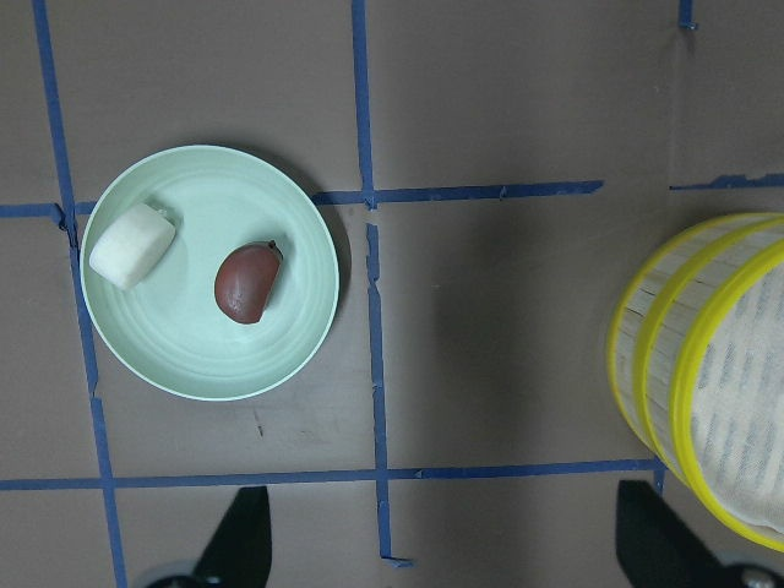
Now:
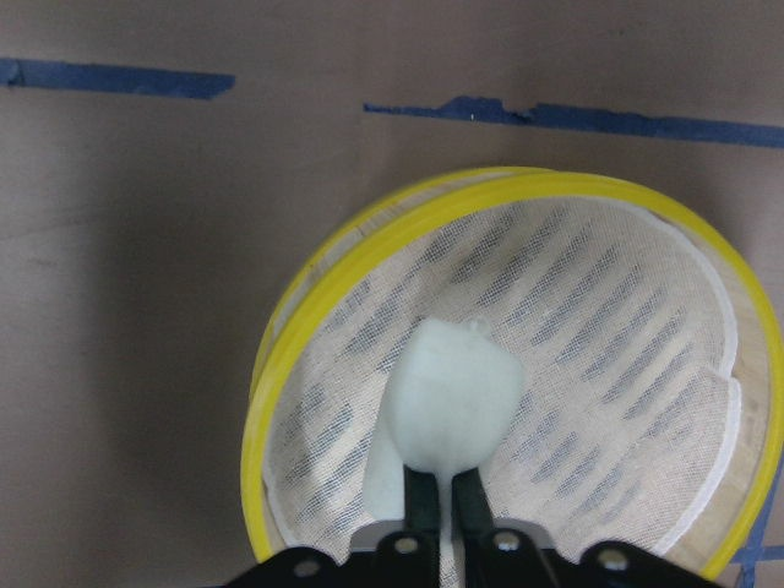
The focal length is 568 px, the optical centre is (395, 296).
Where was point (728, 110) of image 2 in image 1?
out of view
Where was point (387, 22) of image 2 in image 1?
[681, 144]
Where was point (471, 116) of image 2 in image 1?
[728, 186]
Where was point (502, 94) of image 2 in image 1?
[746, 171]
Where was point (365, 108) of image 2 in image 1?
[670, 188]
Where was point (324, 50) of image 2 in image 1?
[648, 162]
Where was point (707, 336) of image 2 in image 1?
out of view
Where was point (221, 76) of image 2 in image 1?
[596, 181]
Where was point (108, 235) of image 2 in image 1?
[539, 265]
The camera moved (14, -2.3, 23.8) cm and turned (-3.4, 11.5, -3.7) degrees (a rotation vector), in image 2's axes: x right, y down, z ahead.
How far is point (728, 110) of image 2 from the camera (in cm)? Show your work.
In image 1: out of view, so can't triangulate
Depth by eye ~ 26.1 cm
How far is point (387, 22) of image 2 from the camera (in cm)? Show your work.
In image 1: (681, 144)
Lens distortion: small
With the camera's turn undone = (681, 144) rotated by (3.4, -11.5, 3.7) degrees = (562, 135)
Parallax in x = 562 - 387 = 175 px
Pixels from centre = 562 - 395 = 167 px
Depth = (focal length * move right - pixels from centre * move ahead) / parallax = (568 * 14 - 167 * 23.8) / 175 = (7952 - 3974.6) / 175 = 3977.4 / 175 = 22.7 cm
